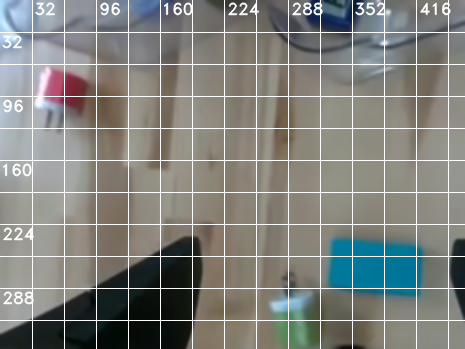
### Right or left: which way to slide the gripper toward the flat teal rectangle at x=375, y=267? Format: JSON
{"value": "right"}

